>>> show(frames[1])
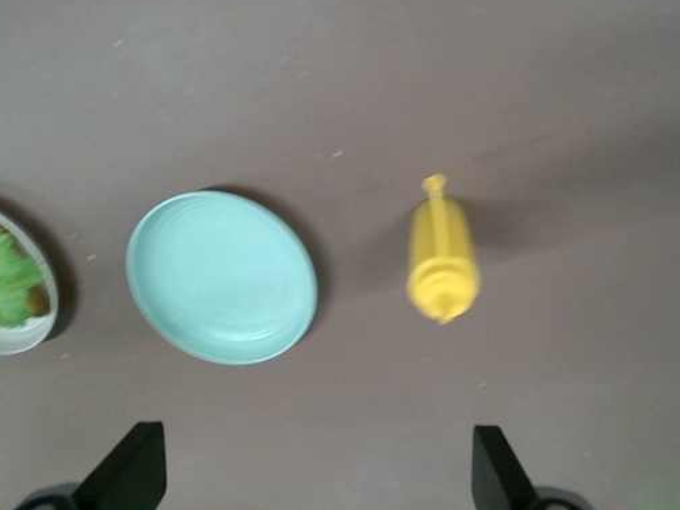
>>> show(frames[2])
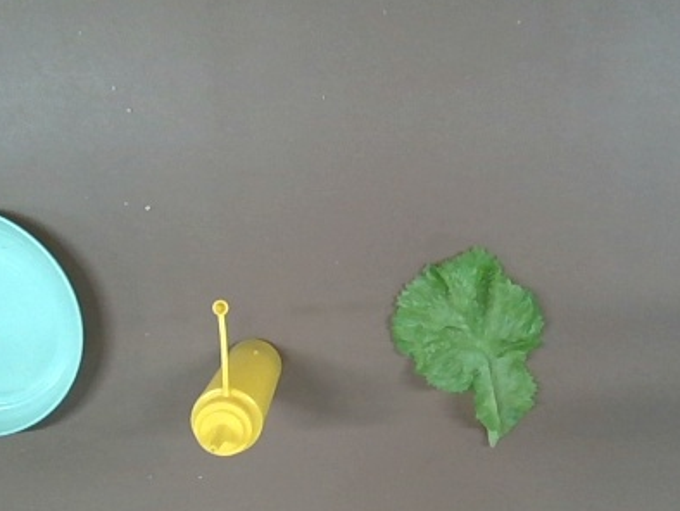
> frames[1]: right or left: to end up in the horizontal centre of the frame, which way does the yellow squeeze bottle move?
Left.
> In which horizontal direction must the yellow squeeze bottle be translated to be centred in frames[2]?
Right.
